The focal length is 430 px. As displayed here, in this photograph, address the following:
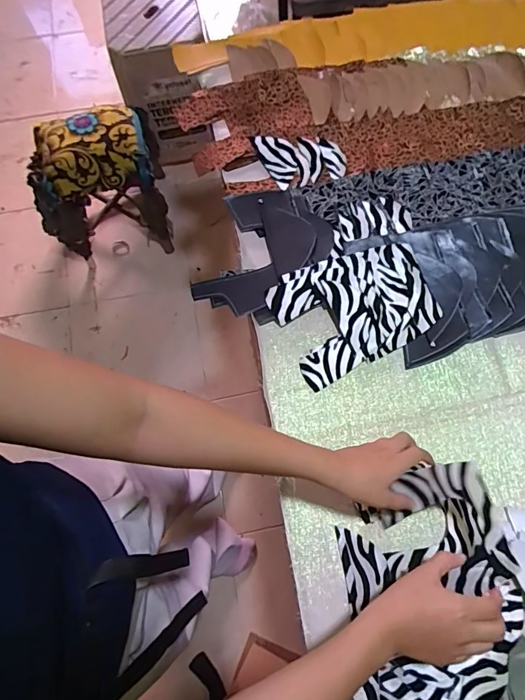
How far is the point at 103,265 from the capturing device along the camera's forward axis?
154.4 centimetres

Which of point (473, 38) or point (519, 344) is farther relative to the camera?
point (473, 38)

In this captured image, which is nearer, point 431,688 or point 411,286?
point 431,688

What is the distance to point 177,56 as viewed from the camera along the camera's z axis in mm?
768

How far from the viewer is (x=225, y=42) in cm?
78.2

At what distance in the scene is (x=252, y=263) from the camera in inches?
26.09

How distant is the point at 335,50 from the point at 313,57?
0.127ft

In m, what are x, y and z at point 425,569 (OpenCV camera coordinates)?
(0.165, 0.222, 0.402)

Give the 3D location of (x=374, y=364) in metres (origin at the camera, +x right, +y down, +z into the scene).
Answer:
(0.156, 0.020, 0.571)

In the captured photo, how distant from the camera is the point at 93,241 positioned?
1.553 meters

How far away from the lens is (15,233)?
65.72 inches

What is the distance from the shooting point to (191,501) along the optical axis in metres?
0.992

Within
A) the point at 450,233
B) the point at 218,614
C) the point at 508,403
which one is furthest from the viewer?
the point at 218,614

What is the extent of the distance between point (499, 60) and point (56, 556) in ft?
3.092

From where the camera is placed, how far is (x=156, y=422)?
0.352 m

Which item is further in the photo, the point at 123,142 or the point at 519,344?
the point at 123,142

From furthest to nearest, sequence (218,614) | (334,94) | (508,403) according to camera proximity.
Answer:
(218,614) → (334,94) → (508,403)

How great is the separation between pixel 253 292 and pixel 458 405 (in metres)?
0.321

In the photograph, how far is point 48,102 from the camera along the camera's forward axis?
1812 mm

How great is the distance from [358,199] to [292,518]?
46.6cm

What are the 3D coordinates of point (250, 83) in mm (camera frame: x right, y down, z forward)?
(-14, -434, 733)

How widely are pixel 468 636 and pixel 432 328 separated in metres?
0.360

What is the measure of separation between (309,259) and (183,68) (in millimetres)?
428
